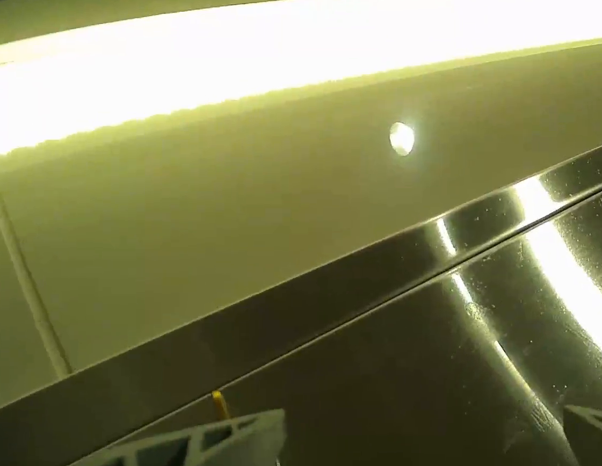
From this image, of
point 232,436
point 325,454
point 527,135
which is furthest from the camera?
point 527,135

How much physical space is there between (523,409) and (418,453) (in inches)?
1.54

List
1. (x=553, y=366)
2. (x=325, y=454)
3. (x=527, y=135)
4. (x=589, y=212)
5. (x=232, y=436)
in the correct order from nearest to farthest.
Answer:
(x=232, y=436) < (x=325, y=454) < (x=553, y=366) < (x=589, y=212) < (x=527, y=135)

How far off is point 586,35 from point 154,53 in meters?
0.358

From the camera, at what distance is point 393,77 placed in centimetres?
31.2

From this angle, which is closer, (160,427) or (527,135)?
(160,427)

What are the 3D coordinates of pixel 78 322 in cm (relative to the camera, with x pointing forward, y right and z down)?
(17.2, -7.0, 2.8)

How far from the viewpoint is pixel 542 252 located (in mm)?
206

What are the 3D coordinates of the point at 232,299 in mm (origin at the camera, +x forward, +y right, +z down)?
(183, -24, 22)

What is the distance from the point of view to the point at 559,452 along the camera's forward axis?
0.142 m

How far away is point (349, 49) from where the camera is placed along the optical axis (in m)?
0.328

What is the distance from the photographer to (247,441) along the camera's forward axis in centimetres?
10.5

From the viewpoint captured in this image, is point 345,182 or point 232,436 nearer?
point 232,436

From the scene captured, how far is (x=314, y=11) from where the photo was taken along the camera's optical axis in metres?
0.306

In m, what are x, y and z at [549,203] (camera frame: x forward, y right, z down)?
(0.233, 0.116, -0.016)

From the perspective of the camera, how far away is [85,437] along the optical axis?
0.142 metres

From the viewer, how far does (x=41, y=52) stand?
0.246m

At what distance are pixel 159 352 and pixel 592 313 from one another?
0.156m

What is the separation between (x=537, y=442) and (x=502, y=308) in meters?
0.053

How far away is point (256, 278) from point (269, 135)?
0.091 metres

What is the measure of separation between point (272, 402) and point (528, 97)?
26.1 centimetres

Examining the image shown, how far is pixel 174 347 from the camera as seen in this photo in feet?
0.541

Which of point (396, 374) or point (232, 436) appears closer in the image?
point (232, 436)
